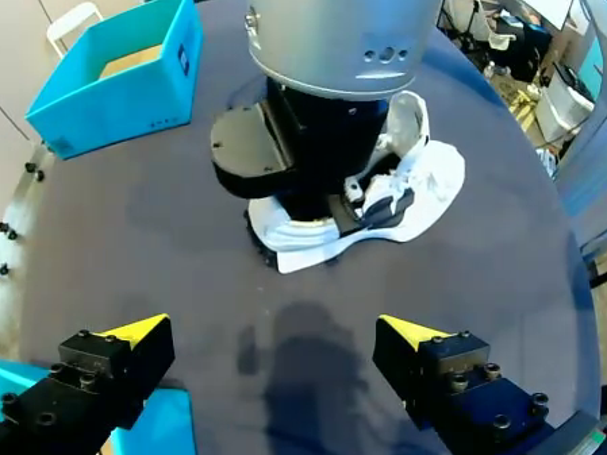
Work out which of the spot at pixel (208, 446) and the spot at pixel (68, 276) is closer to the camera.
spot at pixel (208, 446)
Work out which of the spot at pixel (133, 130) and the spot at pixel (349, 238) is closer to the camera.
spot at pixel (349, 238)
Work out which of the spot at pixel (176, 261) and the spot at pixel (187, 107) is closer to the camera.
spot at pixel (176, 261)
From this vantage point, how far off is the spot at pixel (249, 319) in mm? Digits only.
308
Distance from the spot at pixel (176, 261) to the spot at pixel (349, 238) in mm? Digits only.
216
